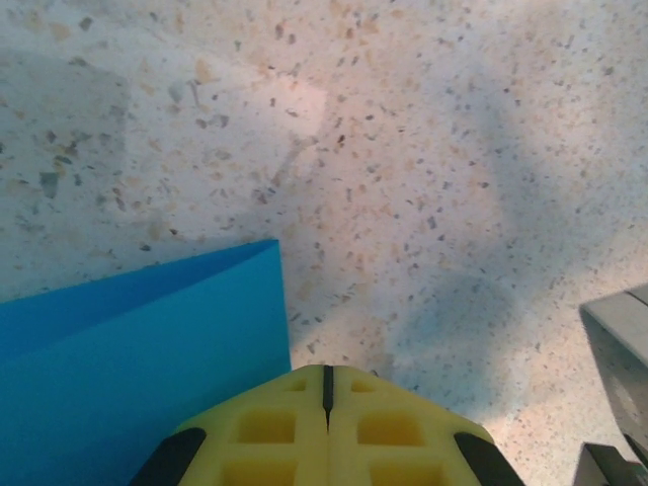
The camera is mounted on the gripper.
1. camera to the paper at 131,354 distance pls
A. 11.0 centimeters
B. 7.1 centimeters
B
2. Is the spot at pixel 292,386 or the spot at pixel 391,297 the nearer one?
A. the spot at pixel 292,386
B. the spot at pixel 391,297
A
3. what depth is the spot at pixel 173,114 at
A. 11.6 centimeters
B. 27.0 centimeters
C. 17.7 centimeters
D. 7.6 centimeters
D
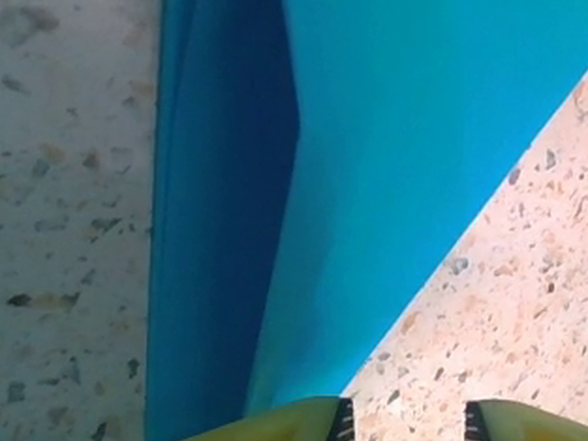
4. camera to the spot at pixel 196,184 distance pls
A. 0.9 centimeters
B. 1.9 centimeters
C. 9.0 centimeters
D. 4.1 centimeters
C
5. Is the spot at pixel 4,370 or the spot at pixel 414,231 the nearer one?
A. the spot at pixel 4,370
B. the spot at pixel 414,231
A
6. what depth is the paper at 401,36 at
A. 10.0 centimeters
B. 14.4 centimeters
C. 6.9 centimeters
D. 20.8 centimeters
A
